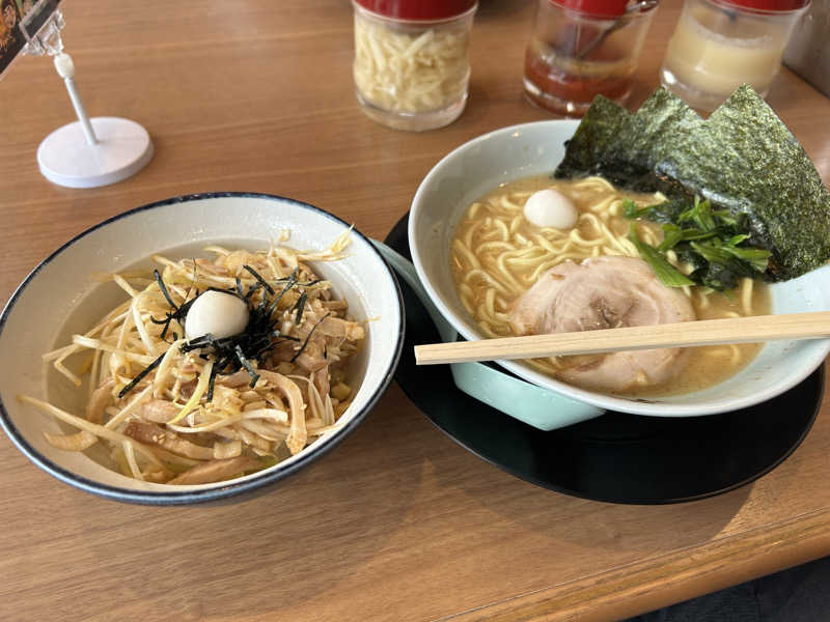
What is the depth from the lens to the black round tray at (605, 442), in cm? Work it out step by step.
Edges: (399, 360), (798, 448)
Physical span parallel to the image plane ≈ 18.4 cm
Apparent span = √((798 − 399)² + (448 − 360)²) = 409 px
Focal length ≈ 640 px
Distance = focal length × physical span / apparent span = 640 × 18.4 / 409 = 28.8 cm
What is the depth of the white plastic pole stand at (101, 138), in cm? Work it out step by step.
Edges: (67, 53), (67, 188)
Physical span parallel to the image plane ≈ 9.4 cm
Apparent span = 188 − 53 = 135 px
Distance = focal length × physical span / apparent span = 640 × 9.4 / 135 = 44.6 cm
